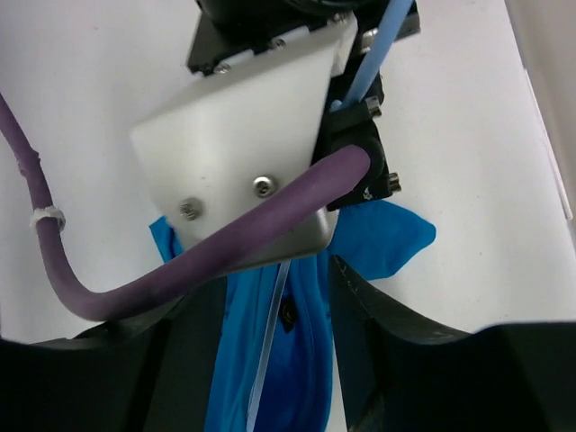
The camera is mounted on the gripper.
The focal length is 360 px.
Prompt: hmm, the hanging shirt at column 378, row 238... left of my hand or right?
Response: right

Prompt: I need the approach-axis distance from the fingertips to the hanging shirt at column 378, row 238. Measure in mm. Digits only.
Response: 174

